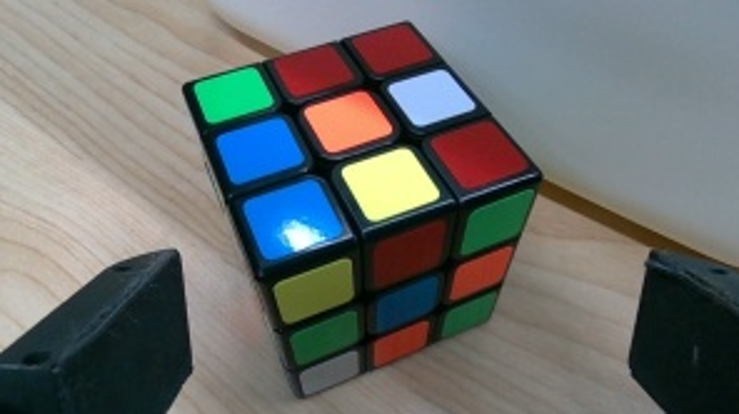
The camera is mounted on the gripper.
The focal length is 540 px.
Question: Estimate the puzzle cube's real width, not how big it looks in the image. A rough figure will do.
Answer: approx. 2 inches

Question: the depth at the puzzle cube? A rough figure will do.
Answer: approx. 4 inches

